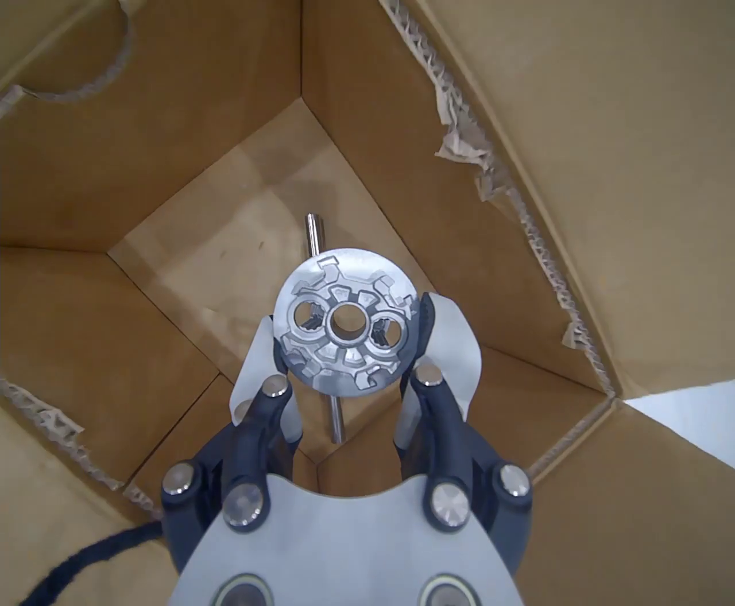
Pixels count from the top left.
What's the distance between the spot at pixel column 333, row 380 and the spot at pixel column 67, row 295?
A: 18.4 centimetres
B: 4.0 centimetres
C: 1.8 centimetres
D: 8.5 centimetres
A: 18.4 centimetres
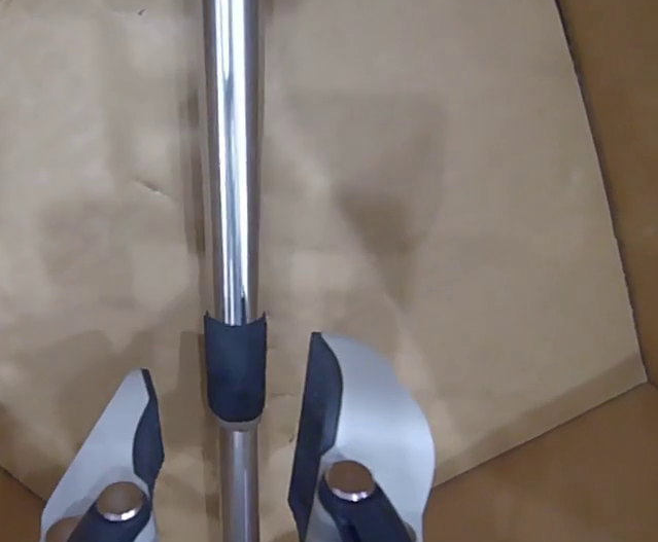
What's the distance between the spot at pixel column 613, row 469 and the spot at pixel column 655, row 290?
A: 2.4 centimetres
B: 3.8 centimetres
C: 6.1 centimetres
C: 6.1 centimetres
